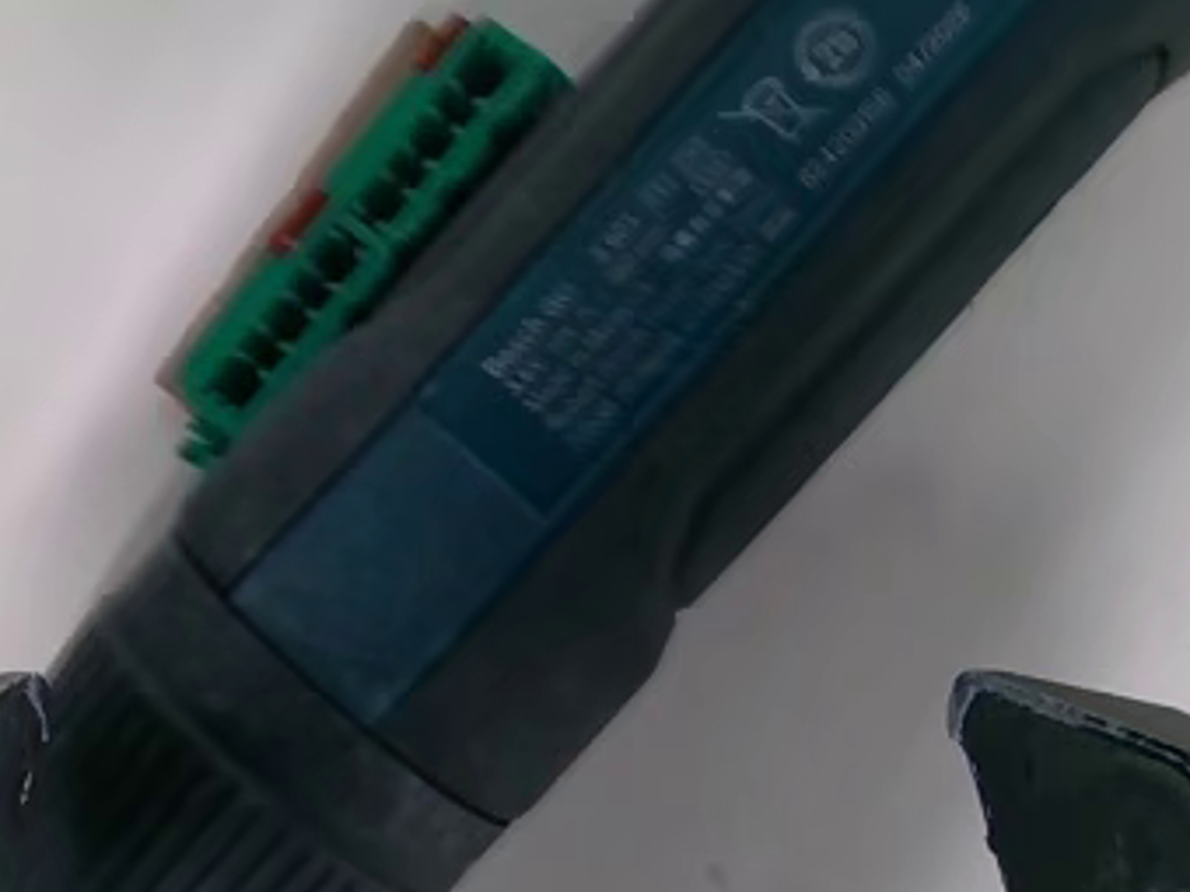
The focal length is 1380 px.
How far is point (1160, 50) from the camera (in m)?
0.108
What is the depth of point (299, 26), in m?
0.140
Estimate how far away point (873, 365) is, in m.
0.108
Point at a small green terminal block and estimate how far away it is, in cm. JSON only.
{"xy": [467, 110], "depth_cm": 12.5}
